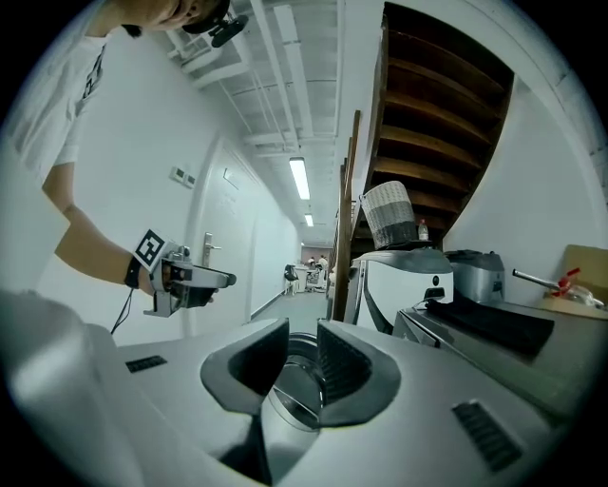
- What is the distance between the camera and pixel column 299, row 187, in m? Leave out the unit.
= 2.37
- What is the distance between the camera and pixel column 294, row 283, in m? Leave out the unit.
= 3.85
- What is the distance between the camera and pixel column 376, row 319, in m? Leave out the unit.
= 0.68
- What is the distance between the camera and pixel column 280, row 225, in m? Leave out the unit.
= 3.15
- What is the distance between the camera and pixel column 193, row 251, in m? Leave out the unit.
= 0.97
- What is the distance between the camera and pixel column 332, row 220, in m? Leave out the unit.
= 4.51
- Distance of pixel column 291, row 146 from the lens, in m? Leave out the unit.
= 1.62
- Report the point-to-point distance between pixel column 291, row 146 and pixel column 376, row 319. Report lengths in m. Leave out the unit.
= 2.02
